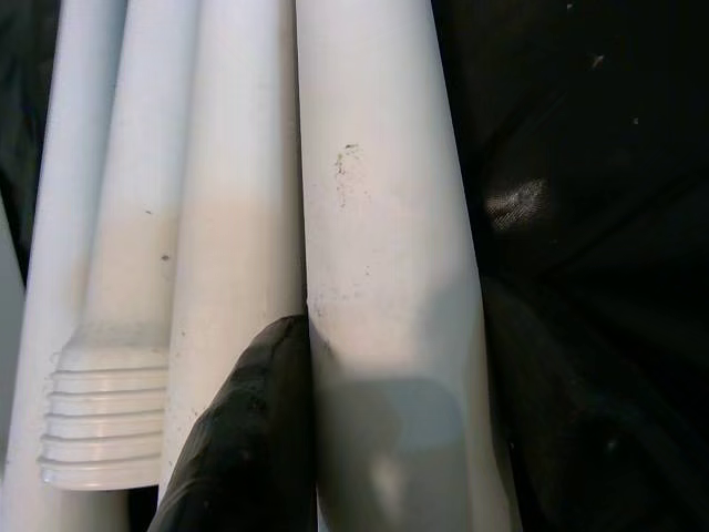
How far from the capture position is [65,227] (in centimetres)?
13.7

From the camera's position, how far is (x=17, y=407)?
118mm

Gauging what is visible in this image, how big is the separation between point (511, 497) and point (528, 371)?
1.01 inches

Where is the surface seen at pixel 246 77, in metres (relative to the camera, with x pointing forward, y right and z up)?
(0.117, -0.030, 0.049)

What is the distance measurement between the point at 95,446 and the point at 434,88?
0.110 metres

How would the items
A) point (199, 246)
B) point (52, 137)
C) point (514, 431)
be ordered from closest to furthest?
point (514, 431), point (199, 246), point (52, 137)

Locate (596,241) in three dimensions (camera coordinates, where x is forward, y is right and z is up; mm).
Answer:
(94, 50, 5)

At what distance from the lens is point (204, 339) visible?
0.097m

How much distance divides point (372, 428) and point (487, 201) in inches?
2.42

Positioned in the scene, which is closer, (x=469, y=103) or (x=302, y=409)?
(x=302, y=409)

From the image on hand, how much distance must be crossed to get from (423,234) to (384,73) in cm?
3.8

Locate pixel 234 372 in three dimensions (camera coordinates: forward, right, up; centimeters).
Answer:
(7.4, -2.1, -1.8)

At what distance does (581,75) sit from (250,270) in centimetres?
8.5

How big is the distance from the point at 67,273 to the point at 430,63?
11.8 centimetres

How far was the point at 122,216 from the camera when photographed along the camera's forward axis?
0.407 feet

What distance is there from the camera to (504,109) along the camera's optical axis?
108mm

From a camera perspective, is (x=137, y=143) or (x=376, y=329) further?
(x=137, y=143)

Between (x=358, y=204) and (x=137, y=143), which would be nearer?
(x=358, y=204)

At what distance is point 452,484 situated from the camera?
7.5cm

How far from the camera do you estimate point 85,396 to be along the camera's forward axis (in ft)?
0.338

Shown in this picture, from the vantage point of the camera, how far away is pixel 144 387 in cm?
10.4

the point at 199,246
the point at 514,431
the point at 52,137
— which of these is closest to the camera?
the point at 514,431

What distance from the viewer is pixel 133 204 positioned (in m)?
0.125
